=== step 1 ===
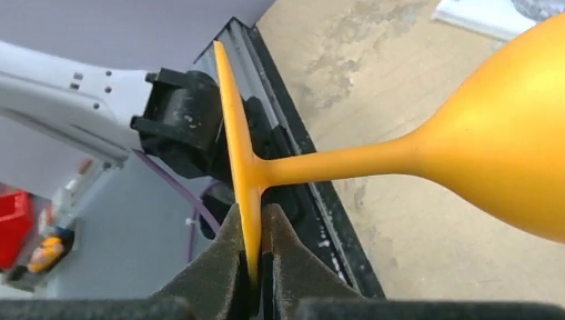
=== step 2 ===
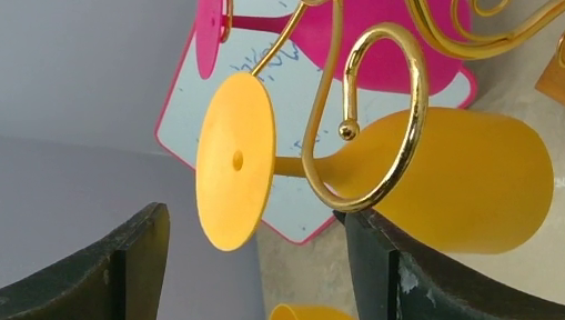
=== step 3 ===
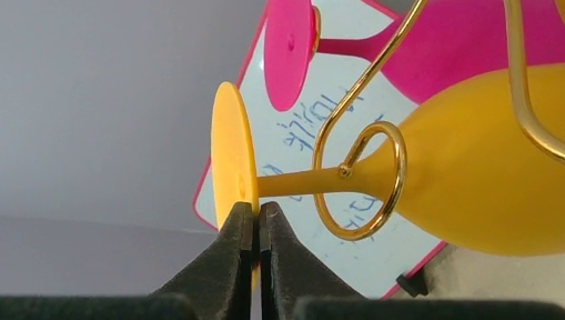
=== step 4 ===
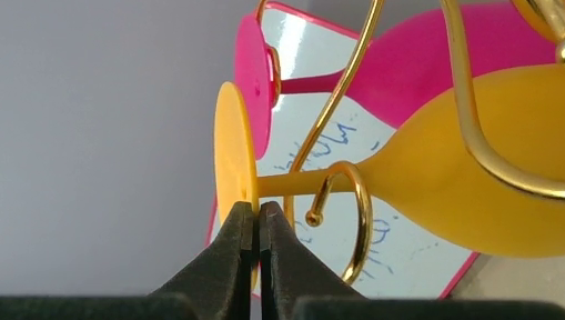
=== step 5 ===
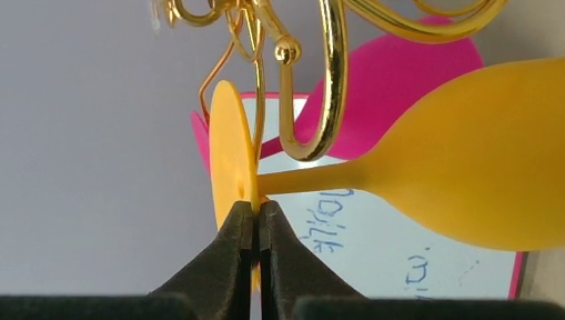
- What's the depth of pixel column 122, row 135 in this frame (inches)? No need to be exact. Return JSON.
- {"estimate_in": 22}
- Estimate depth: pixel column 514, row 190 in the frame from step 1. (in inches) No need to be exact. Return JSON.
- {"estimate_in": 5}
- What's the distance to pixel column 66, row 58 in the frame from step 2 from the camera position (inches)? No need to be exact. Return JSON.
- {"estimate_in": 28}
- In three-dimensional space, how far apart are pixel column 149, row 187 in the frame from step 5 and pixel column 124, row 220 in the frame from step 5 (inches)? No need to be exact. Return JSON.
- {"estimate_in": 2}
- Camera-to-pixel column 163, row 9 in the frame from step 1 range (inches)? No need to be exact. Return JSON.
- {"estimate_in": 27}
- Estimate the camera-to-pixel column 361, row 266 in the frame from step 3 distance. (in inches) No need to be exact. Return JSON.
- {"estimate_in": 25}
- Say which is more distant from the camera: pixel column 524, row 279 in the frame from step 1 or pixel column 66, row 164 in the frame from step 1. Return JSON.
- {"estimate": "pixel column 66, row 164 in the frame from step 1"}
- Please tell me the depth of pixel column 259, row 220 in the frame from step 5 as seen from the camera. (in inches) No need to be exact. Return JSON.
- {"estimate_in": 5}
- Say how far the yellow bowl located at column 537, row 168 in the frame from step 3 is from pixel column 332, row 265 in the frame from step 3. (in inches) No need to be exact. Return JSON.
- {"estimate_in": 20}
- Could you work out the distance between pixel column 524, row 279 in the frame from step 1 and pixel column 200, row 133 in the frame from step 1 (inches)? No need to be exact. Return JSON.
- {"estimate_in": 11}
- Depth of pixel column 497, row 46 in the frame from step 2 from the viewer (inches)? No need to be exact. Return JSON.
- {"estimate_in": 10}
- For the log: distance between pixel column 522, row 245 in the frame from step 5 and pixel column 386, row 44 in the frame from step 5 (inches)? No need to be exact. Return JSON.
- {"estimate_in": 7}
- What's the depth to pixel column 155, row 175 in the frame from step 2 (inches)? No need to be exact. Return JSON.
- {"estimate_in": 39}
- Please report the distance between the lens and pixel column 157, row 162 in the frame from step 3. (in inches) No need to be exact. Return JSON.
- {"estimate_in": 31}
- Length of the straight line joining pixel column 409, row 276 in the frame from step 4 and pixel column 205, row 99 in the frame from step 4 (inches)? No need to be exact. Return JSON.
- {"estimate_in": 13}
